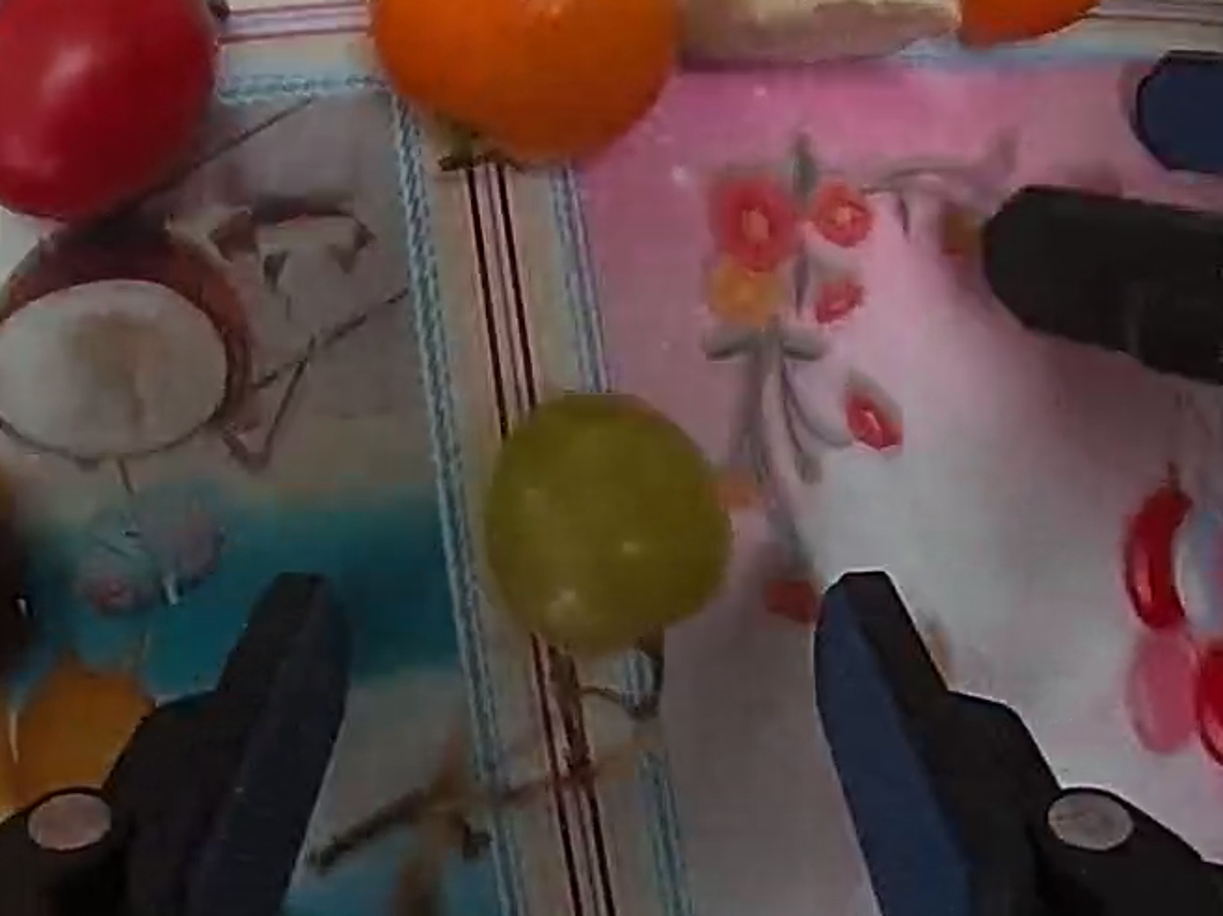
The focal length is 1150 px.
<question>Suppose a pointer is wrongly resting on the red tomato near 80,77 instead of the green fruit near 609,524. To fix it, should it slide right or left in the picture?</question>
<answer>right</answer>
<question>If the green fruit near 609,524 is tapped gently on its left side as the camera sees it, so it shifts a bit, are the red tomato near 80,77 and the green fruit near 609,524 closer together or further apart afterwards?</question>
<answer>further apart</answer>
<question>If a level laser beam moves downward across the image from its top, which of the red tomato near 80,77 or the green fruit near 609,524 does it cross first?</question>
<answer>the red tomato</answer>
